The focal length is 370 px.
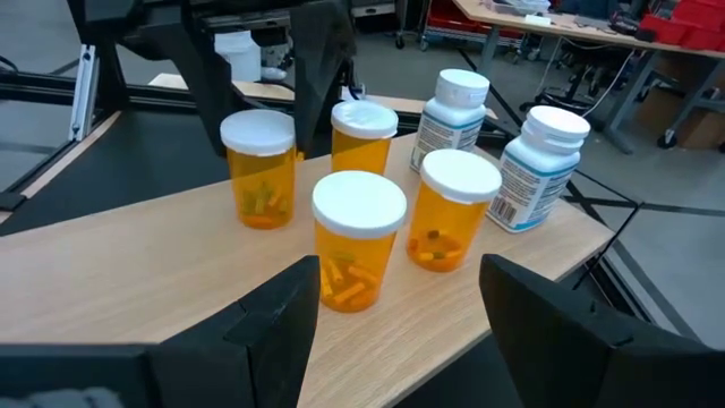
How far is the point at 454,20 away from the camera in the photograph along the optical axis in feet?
12.058

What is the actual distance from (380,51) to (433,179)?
148.03 inches

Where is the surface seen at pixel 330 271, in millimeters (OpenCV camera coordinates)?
(-17, 33, 187)

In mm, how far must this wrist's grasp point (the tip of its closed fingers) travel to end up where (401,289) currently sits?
115

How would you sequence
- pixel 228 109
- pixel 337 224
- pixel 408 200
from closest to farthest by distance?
1. pixel 337 224
2. pixel 228 109
3. pixel 408 200

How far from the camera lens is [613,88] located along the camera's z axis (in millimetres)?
2976

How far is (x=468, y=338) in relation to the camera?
198mm

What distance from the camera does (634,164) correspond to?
99.26 inches

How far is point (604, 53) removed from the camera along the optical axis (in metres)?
2.710

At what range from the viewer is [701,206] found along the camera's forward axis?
2182 millimetres

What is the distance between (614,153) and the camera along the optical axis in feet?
8.570

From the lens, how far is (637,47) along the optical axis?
2249 millimetres

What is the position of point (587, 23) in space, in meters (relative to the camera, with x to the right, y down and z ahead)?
(1.488, -1.216, 2.414)

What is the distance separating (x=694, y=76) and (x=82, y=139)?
351.2cm

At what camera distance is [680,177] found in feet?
8.046

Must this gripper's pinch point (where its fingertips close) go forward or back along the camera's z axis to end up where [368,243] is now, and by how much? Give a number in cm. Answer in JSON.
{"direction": "forward", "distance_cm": 5.7}

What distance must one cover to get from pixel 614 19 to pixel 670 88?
0.822m

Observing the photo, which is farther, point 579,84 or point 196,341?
point 579,84

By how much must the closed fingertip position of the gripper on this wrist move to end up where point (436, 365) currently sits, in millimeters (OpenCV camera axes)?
(26, 61, 74)

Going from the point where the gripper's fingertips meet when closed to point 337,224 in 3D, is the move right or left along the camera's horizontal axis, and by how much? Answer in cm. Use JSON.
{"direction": "left", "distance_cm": 2.2}

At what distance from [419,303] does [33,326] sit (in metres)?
0.194

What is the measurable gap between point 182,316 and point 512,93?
3516mm

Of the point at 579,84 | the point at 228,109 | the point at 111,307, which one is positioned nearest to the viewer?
the point at 111,307

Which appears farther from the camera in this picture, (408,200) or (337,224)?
(408,200)

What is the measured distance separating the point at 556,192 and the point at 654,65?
314.4 centimetres

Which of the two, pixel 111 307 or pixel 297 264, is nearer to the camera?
pixel 297 264

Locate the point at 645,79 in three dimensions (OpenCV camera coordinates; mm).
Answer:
(2053, -922, 2649)
